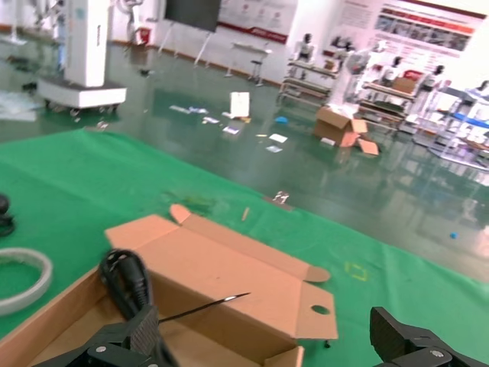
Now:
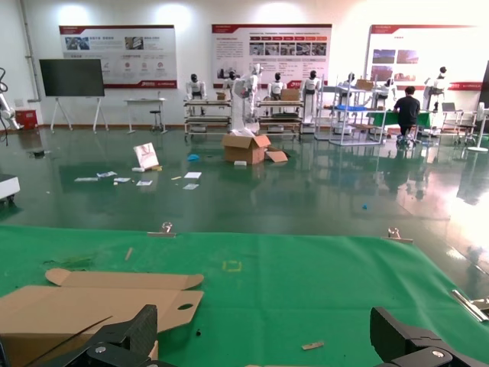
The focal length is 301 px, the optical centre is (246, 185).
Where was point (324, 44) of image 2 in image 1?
[466, 38]
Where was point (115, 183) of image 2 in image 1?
[204, 121]
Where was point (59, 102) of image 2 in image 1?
[173, 27]
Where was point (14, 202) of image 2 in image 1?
[116, 111]
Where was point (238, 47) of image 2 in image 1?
[365, 17]
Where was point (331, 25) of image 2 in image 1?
[484, 17]
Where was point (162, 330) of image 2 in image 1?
[307, 337]
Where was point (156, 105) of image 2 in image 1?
[259, 56]
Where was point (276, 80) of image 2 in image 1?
[394, 65]
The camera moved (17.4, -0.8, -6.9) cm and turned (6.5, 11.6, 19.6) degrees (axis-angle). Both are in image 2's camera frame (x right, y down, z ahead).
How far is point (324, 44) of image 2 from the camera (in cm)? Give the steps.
Match in image 1: (466, 38)
Lens distortion: small
Corrected for the turn = (466, 38) rotated by (-6.5, -11.6, -19.6) degrees = (331, 44)
Shift in x = 331 - 324 = 7 px, too small to triangulate
Depth ≈ 682.6 cm
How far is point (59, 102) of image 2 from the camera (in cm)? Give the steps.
Match in image 1: (173, 27)
Lens distortion: small
Corrected for the turn = (173, 27) rotated by (-6.5, -11.6, -19.6) degrees = (64, 101)
Shift in x = 64 - 59 = 5 px, too small to triangulate
Depth ≈ 697.9 cm
